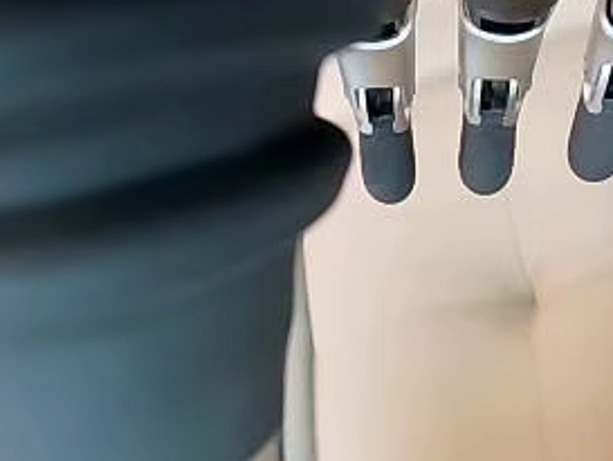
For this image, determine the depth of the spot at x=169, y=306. 65 mm.
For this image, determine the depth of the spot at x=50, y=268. 60 mm.
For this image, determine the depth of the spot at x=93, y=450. 69 mm.
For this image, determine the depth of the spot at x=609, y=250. 474 mm.
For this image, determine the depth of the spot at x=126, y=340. 65 mm.
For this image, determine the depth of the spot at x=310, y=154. 70 mm.
